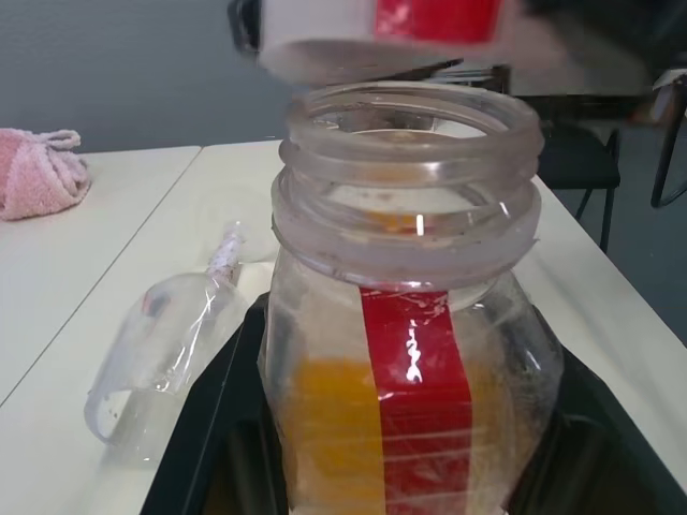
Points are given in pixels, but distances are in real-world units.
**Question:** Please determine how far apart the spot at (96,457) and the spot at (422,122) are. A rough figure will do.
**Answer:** Looks like 24 cm.

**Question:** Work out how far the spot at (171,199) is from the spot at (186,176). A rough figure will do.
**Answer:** Straight line: 6 cm.

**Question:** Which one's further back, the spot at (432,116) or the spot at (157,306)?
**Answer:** The spot at (157,306) is further away.

